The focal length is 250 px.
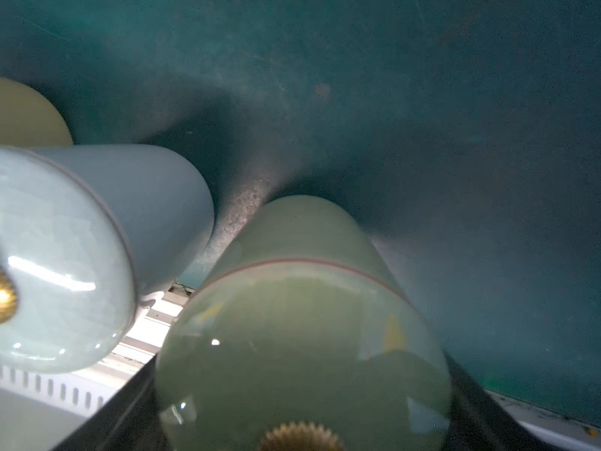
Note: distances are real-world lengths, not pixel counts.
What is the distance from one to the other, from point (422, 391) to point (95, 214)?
4.02 inches

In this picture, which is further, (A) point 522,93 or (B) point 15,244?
(A) point 522,93

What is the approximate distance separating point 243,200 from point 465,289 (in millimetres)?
161

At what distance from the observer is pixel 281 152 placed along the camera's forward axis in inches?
6.17

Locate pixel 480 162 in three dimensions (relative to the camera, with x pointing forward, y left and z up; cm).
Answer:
(15.8, -10.9, 3.6)

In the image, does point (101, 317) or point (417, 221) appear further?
point (417, 221)

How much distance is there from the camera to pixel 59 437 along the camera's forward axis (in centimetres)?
22.0

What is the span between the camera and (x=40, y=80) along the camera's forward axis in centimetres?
14.7

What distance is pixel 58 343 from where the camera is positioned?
0.082 metres

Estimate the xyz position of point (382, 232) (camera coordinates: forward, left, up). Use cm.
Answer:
(17.0, -5.4, -0.4)

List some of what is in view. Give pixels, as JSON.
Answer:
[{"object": "green tea canister", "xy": [302, 312]}]

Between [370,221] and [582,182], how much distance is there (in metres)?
0.126

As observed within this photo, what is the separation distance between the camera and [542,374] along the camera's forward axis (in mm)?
196

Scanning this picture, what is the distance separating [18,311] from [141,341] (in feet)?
0.436

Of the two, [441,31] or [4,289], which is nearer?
[4,289]

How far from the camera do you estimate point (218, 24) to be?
138 mm

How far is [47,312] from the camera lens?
0.077m

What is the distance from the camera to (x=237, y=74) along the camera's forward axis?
14.5 cm
